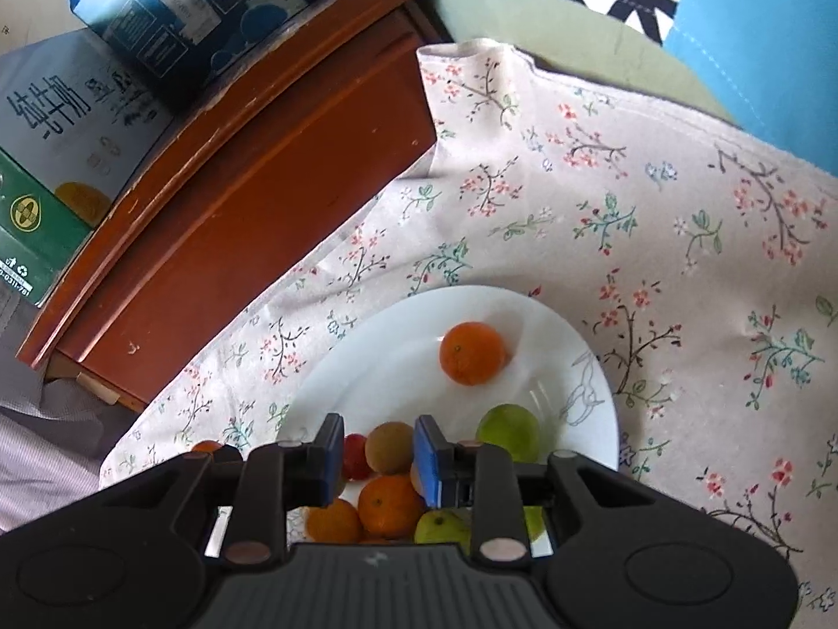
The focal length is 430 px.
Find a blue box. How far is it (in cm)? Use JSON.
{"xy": [189, 2], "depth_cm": 36.0}
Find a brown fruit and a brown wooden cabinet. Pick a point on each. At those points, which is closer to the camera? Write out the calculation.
Brown fruit: at (390, 447), depth: about 20.6 cm
Brown wooden cabinet: at (241, 194), depth: about 31.6 cm
Compare the depths: 20.6 < 31.6
Closer to the camera: brown fruit
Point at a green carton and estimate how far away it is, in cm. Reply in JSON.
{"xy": [20, 165], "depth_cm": 22.6}
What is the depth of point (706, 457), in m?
0.14
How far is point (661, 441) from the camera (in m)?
0.15
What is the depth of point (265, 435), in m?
0.30
